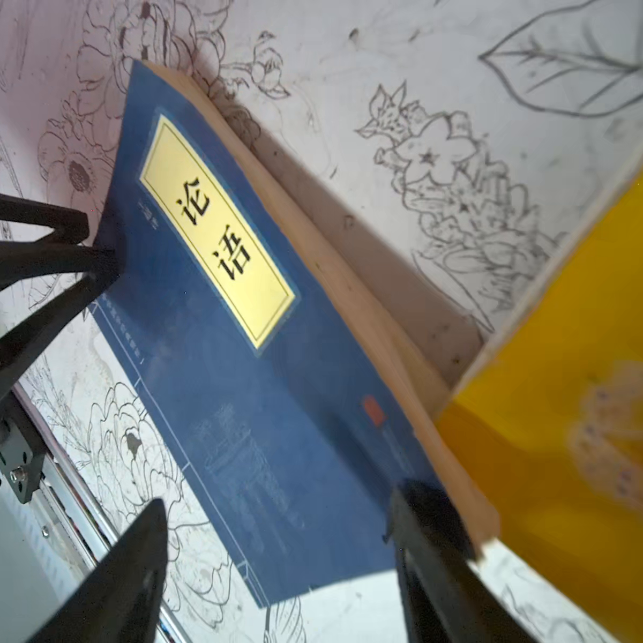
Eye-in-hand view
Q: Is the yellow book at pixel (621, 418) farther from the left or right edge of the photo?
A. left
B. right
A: A
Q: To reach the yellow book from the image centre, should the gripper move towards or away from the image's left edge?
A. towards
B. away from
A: B
